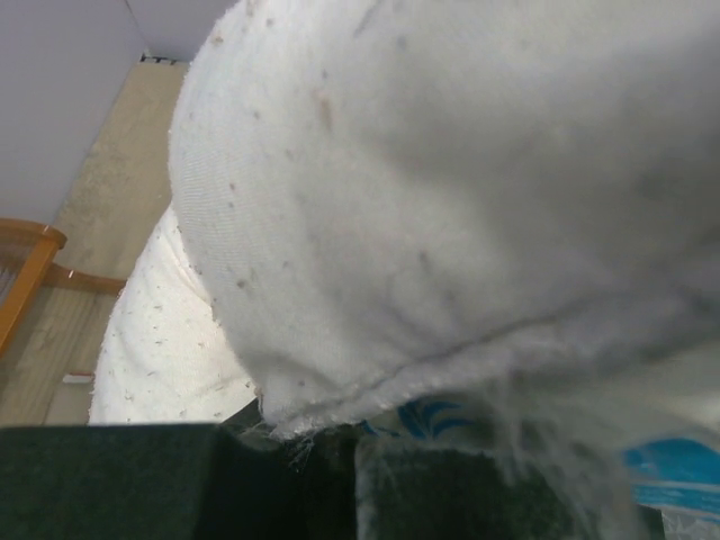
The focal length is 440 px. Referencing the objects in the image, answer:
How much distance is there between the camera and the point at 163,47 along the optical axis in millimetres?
830

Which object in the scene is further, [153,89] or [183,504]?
[153,89]

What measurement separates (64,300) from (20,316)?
6.60 inches

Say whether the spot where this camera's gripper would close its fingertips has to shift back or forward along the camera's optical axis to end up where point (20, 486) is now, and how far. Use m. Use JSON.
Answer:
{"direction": "back", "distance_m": 0.118}

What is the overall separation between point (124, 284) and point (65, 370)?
0.424ft

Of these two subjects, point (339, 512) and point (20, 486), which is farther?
point (339, 512)

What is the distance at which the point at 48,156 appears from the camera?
0.632m

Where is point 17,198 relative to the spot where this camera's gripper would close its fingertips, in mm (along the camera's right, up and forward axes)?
(-463, 127, 437)

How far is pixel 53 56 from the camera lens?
62.1 cm

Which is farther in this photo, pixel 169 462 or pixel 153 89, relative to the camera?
pixel 153 89

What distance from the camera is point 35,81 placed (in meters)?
0.595

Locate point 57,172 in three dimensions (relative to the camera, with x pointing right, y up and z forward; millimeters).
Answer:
(-462, 152, 649)

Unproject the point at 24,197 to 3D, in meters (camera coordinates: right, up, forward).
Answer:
(-0.472, 0.106, 0.597)

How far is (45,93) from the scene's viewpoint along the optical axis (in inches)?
24.19

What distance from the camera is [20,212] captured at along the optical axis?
1.946ft

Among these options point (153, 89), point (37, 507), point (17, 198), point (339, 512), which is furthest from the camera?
point (153, 89)

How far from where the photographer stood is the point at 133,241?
2.105ft

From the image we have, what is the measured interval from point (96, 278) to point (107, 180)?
195mm

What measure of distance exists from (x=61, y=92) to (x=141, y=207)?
0.656 feet

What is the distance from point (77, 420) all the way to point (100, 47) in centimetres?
58.7

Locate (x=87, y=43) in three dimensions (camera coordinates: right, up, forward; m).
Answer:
(-0.440, 0.364, 0.683)

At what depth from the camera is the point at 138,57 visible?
811 millimetres

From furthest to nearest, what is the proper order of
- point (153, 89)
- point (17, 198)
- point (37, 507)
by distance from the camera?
point (153, 89) > point (17, 198) > point (37, 507)

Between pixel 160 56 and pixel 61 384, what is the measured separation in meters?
0.637

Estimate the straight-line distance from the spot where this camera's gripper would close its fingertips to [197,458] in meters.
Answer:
0.117

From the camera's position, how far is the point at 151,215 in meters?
0.662
